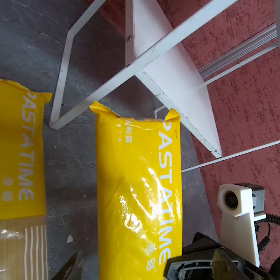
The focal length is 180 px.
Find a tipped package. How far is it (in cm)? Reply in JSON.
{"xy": [138, 193], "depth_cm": 15.4}
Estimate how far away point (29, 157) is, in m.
0.201
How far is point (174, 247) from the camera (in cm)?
17.7
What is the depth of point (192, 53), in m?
0.706
